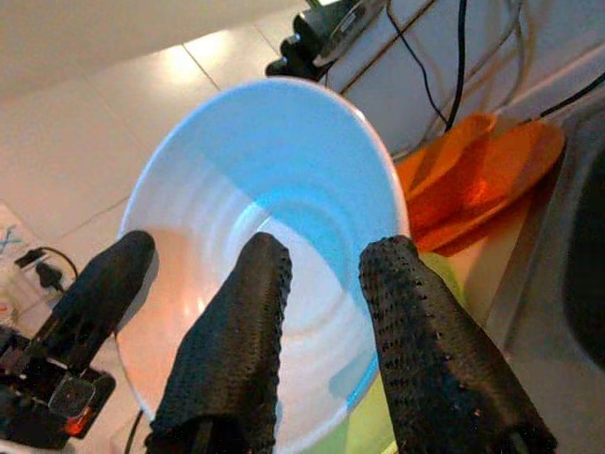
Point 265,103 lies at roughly 18.5 centimeters from the camera.
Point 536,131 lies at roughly 40.6 centimeters from the camera.
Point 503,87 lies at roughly 48.8 centimeters from the camera.
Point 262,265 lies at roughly 8.6 centimeters from the camera.
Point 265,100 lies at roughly 18.4 centimeters from the camera.
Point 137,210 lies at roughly 22.1 centimeters from the camera.
